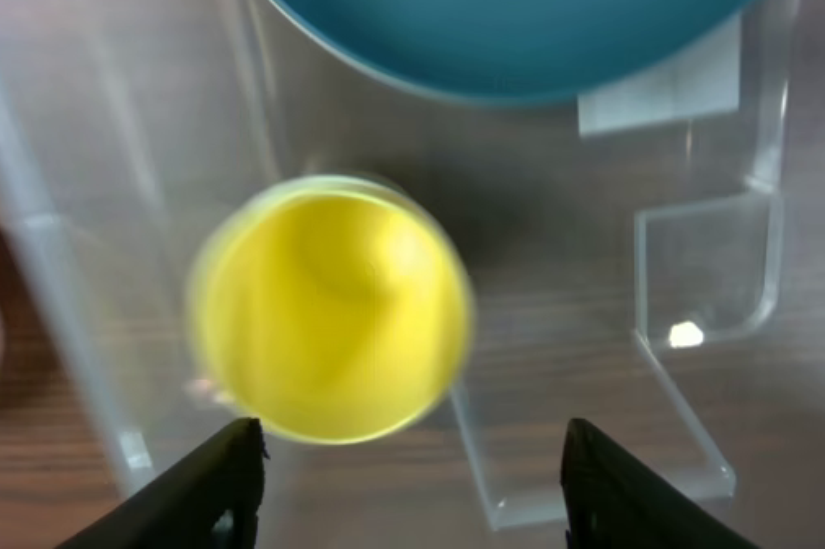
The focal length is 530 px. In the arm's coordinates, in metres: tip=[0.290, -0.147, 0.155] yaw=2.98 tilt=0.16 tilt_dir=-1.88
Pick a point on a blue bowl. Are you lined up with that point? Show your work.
Blue bowl: pixel (483, 33)
Going straight down, the gripper lands at: (408, 225)
Error right in the picture: about 0.029 m
Error up in the picture: about 0.084 m
Picture right, in the arm's axes = (cos(yaw), sin(yaw)) = (cos(2.98), sin(2.98)) = (-0.987, 0.161)
Picture up, in the arm's axes = (-sin(yaw), cos(yaw)) = (-0.161, -0.987)
Move = error right * picture right + error up * picture up = 0.029 * (-0.987, 0.161) + 0.084 * (-0.161, -0.987) = (-0.042, -0.078) m
New position = tip + move = (0.290, -0.147) + (-0.042, -0.078) = (0.248, -0.225) m
Length of the move = sqrt((-0.042)^2 + (-0.078)^2) = 0.089 m
Lined up (within 0.02 m)? 0.089 >= 0.02, so no
